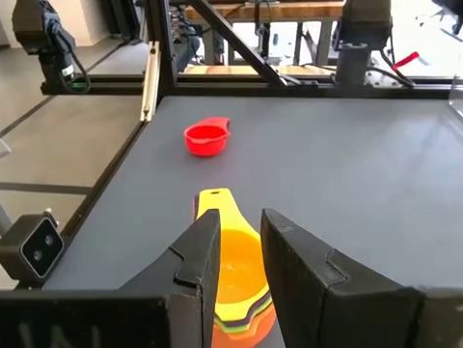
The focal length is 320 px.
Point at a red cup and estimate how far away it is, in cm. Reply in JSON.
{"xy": [206, 137], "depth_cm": 47.0}
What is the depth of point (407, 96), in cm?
57.3
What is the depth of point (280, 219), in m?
0.098
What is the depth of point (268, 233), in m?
0.096
